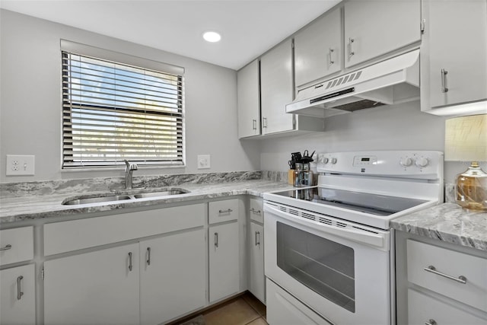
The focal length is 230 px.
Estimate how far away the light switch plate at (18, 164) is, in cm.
154.8
